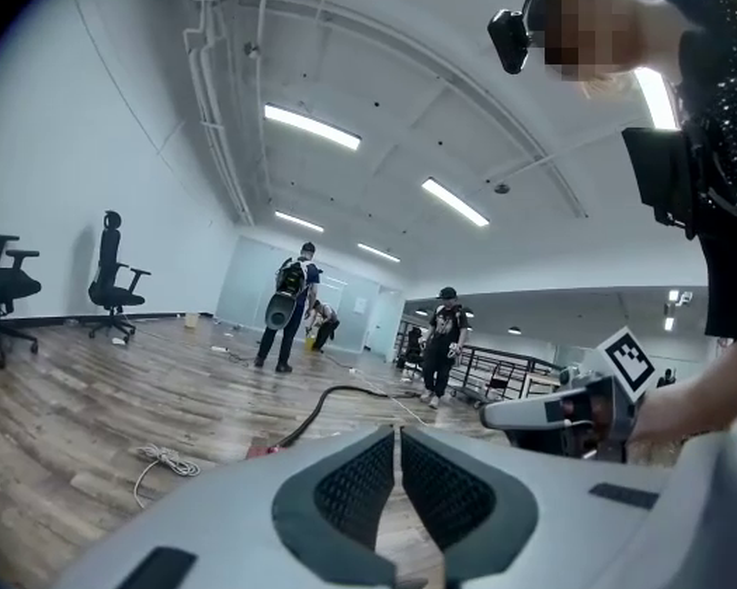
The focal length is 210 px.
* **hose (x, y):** (x=319, y=410)
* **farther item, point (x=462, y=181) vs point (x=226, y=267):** Point (x=226, y=267).
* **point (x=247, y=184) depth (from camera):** 15.7 feet.
